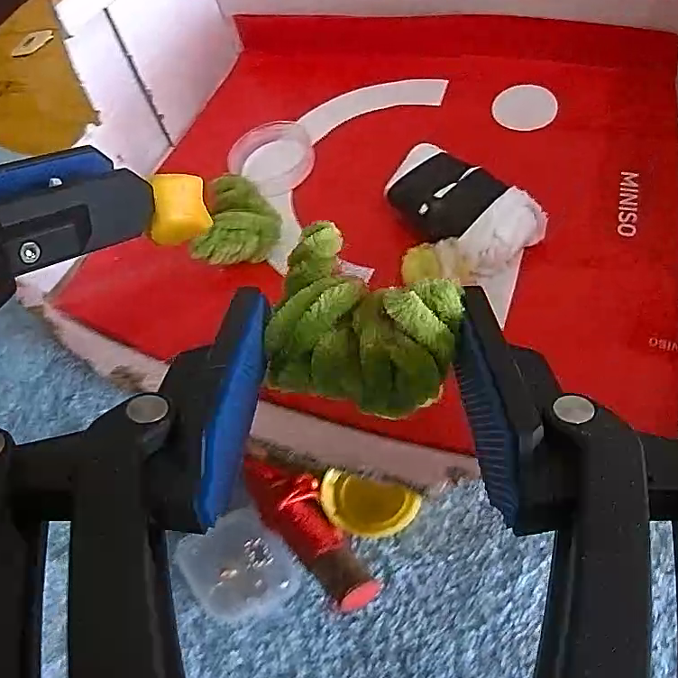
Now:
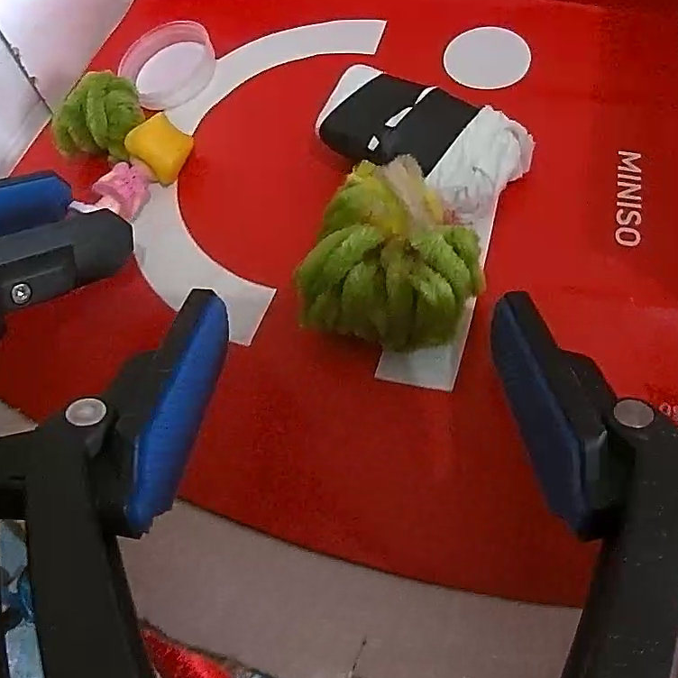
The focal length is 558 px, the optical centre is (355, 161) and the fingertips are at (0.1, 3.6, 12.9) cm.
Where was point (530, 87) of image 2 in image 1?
[556, 128]
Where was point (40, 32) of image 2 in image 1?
[166, 79]
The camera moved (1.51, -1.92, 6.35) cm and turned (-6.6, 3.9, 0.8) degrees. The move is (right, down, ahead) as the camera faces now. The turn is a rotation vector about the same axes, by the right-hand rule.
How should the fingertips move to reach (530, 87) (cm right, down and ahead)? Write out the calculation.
Same point in image 1: (556, 128)
Lens distortion: small
With the camera's turn undone = (556, 128) rotated by (6.6, -3.9, -0.8) degrees = (516, 62)
Disparity in y = 62 - 87 = -25 px
Pixels from centre = 62 - 161 = -99 px
Depth = (focal length * move down - pixels from centre * move ahead) / disparity = (558 * (-1.92) - (-99) * 6.35) / (-25) = (-1071.36 - (-628.65)) / (-25) = -442.71 / (-25) = 17.7 cm
Right of the camera ~ 5.8 cm
Down from the camera ~ -2.4 cm
Offset = (right, down, depth) - fingertips = (5.8, -2.4, 17.7) - (0.1, 3.6, 12.9) = (5.7, -6.0, 4.8) cm
Between the fingers? no
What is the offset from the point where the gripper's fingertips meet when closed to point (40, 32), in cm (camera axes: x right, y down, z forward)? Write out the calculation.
Same point in image 1: (166, 79)
Lens distortion: too large to triangulate
Estimated depth ~ 21.4 cm
Right of the camera ~ -14.0 cm
Down from the camera ~ -5.7 cm
Offset = (right, down, depth) - fingertips = (-14.0, -5.7, 21.4) - (0.1, 3.6, 12.9) = (-14.1, -9.3, 8.5) cm
Between the fingers? no
